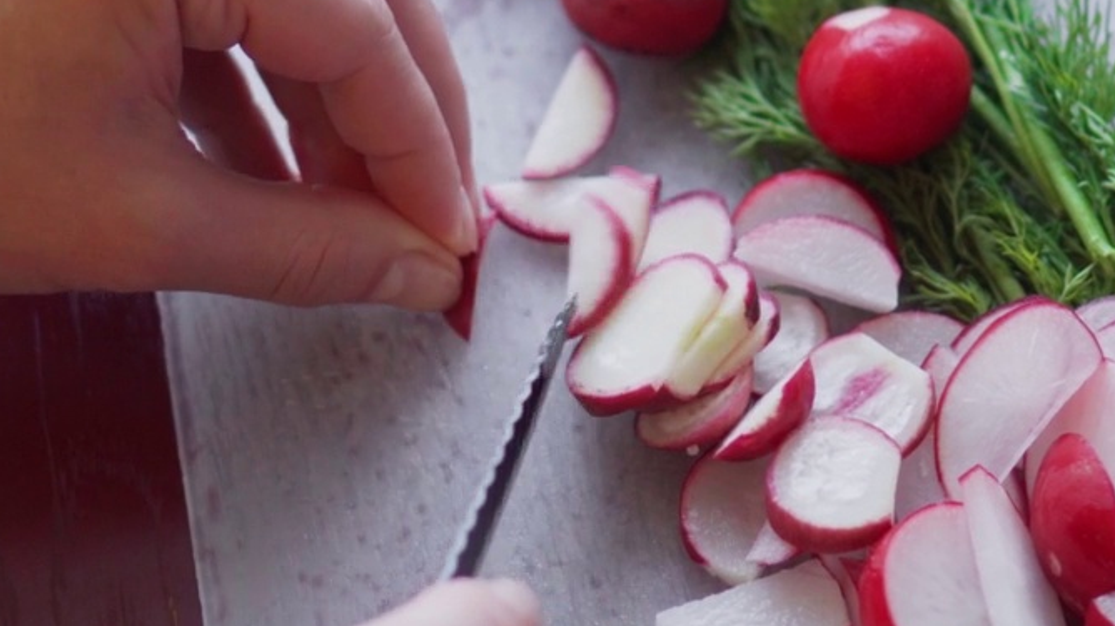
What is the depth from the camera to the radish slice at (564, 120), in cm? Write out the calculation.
Edges: (592, 47), (528, 180)
Actual size across the line of sight ≈ 2.3 cm
Size in pixels = √((592 - 528)² + (180 - 47)²) = 148 px
Focal length ≈ 3960 px
Depth = focal length · actual size / size in pixels = 3960 · 2.3 / 148 = 61.5 cm
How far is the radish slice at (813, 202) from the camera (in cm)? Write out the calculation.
Edges: (732, 213), (888, 220)
Actual size across the line of sight ≈ 2.3 cm
Size in pixels = √((888 - 732)² + (220 - 213)²) = 156 px
Depth = focal length · actual size / size in pixels = 3960 · 2.3 / 156 = 58.4 cm
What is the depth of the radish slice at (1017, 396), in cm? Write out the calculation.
Edges: (1074, 312), (938, 475)
Actual size across the line of sight ≈ 3.1 cm
Size in pixels = √((1074 - 938)² + (475 - 312)²) = 212 px
Depth = focal length · actual size / size in pixels = 3960 · 3.1 / 212 = 57.9 cm
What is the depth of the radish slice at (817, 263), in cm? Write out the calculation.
Edges: (738, 237), (900, 281)
Actual size across the line of sight ≈ 2.5 cm
Size in pixels = √((900 - 738)² + (281 - 237)²) = 168 px
Depth = focal length · actual size / size in pixels = 3960 · 2.5 / 168 = 58.9 cm
